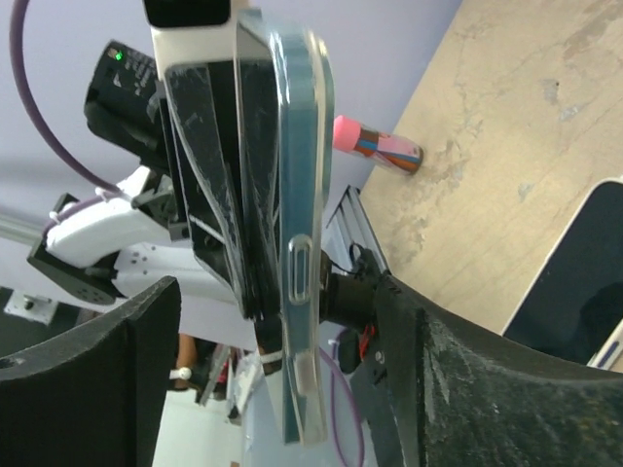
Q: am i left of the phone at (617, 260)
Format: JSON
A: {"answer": true}
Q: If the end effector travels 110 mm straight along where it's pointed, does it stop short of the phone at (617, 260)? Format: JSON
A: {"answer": false}
